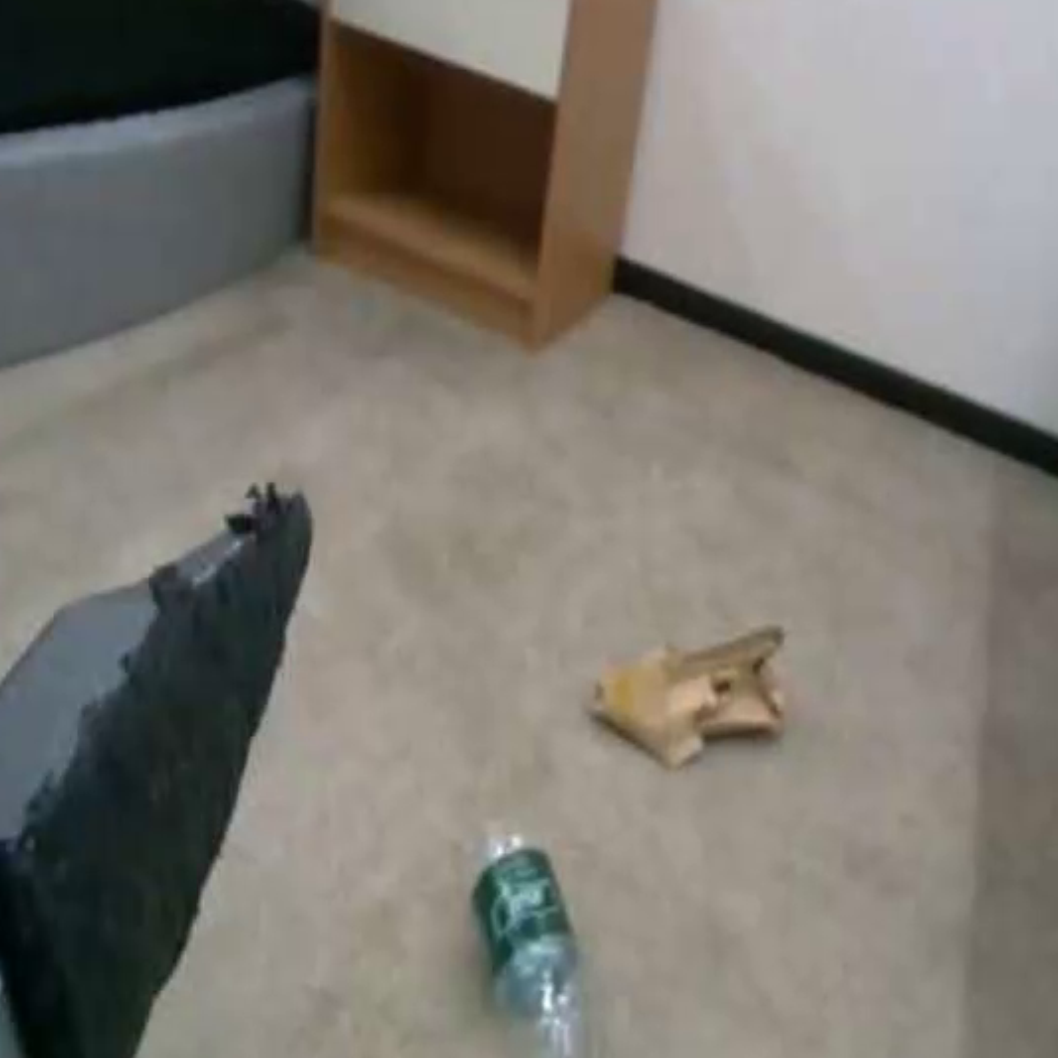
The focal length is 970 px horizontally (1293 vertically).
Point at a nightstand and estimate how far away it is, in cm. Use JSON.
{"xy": [479, 112], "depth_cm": 167.0}
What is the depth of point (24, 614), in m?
0.801
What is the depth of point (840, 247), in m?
1.568
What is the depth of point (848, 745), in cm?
92.7
